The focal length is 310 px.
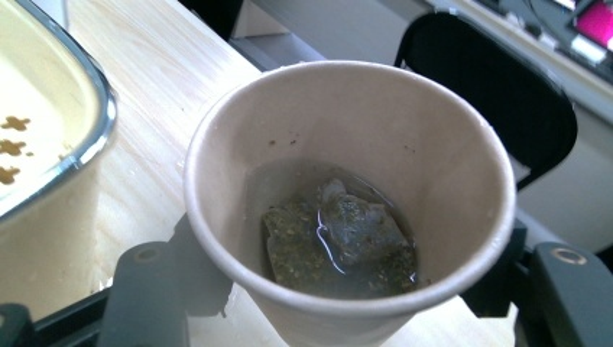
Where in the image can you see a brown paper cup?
(347, 201)

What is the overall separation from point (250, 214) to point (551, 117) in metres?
0.70

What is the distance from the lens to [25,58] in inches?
4.30

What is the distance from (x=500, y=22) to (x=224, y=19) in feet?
3.63

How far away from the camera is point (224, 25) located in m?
1.43

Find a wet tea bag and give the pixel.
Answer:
(336,242)

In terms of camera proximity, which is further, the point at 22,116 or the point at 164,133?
the point at 164,133

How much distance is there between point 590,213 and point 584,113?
1.277 ft

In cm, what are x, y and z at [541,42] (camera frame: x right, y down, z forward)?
(88.9, -49.6, 117.1)

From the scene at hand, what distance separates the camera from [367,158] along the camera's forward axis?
113 mm

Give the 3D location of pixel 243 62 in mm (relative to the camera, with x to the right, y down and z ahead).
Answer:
(-77, -139, 391)

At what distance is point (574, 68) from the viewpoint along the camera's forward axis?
108.0cm

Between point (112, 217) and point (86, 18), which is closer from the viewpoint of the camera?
point (112, 217)

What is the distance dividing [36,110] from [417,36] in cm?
79.6

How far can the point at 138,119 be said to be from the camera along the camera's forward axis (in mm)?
266

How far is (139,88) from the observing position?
0.951 ft

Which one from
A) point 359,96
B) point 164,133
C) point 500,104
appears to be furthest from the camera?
point 500,104

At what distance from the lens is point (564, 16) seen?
4.059ft

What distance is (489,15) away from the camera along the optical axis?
113.2 cm
